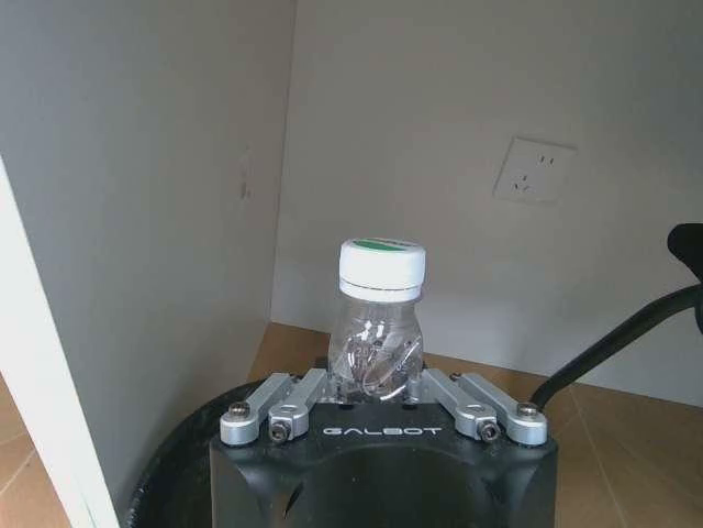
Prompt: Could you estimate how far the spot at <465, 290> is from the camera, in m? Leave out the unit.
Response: 0.615

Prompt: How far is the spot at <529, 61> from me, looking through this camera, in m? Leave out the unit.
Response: 0.471

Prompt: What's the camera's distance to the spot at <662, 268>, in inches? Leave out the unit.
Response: 22.7

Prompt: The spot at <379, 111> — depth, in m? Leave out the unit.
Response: 0.506

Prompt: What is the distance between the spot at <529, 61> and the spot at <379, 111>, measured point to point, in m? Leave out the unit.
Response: 0.174

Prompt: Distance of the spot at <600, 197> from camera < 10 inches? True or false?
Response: False.

